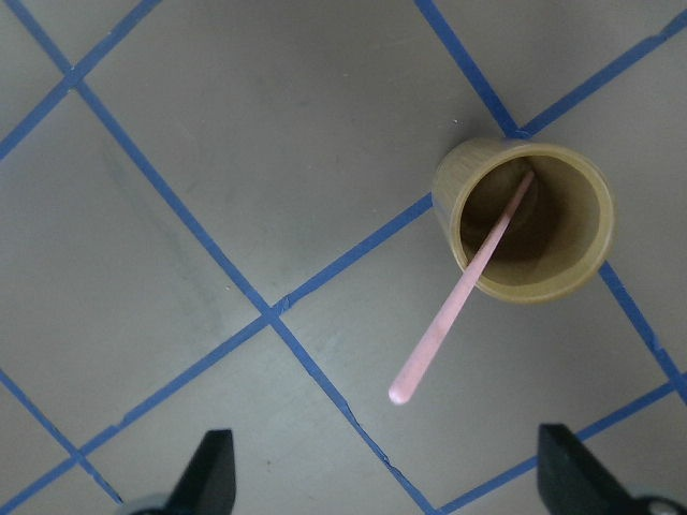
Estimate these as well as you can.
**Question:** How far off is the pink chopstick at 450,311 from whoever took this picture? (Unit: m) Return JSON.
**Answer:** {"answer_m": 0.220}

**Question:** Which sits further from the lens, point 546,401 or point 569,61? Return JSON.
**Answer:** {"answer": "point 546,401"}

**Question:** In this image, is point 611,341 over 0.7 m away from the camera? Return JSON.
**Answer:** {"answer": false}

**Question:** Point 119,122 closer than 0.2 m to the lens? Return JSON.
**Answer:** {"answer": false}

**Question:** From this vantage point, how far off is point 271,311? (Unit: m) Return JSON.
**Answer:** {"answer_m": 0.416}

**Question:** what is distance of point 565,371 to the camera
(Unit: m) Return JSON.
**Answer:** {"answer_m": 0.407}

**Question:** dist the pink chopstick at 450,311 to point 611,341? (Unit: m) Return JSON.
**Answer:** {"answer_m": 0.246}

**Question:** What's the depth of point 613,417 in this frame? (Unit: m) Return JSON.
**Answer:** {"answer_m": 0.414}

